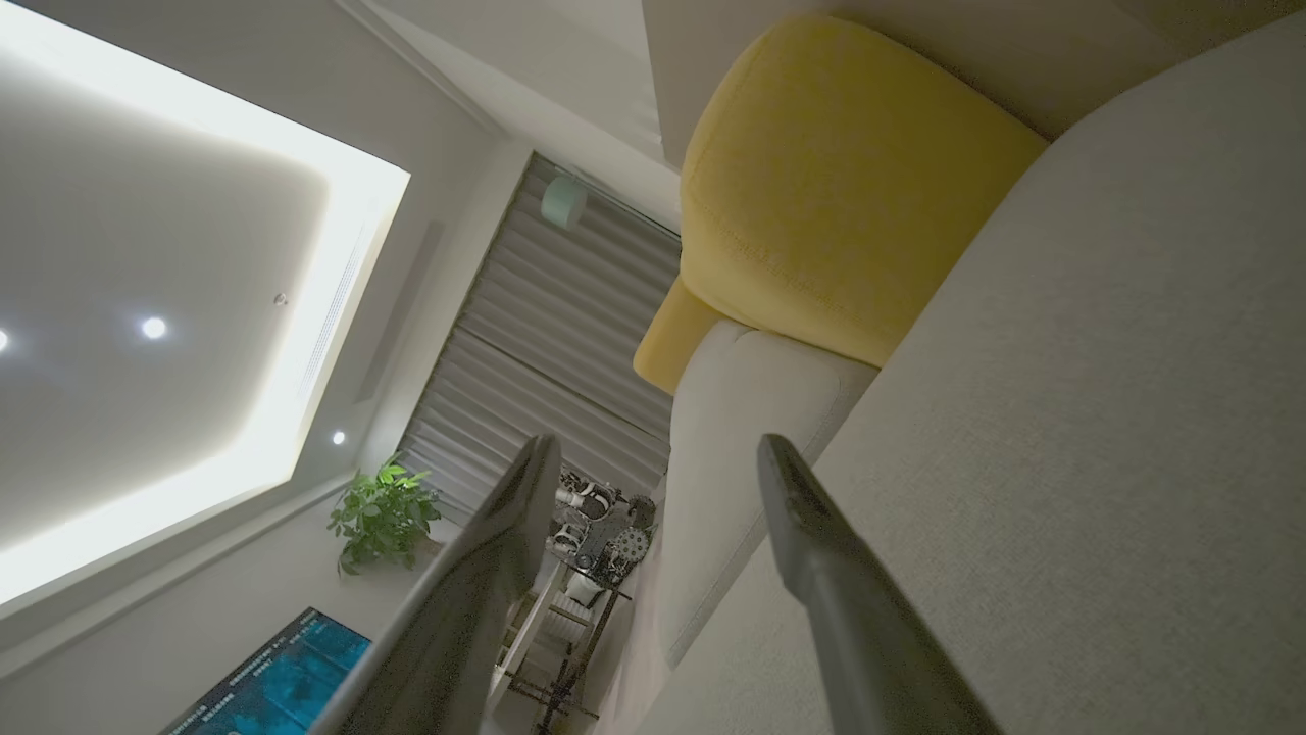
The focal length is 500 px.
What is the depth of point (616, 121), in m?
1.801
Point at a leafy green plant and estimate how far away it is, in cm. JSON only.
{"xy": [383, 513], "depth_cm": 334.6}
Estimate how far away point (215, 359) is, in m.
2.541
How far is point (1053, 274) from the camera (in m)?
0.318
